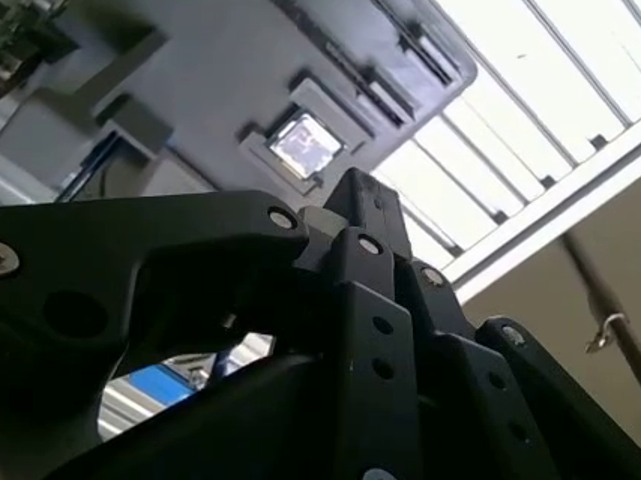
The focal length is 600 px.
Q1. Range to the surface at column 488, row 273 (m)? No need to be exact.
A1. It's roughly 0.43 m from the lens.

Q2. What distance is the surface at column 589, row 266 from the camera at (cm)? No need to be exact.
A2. Close to 61 cm.

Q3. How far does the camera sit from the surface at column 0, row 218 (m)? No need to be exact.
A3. 0.08 m or so.

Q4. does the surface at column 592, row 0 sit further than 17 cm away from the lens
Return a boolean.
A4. True

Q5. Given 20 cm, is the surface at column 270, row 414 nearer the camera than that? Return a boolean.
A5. True

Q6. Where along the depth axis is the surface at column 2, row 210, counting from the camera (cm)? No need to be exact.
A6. It's about 8 cm away.

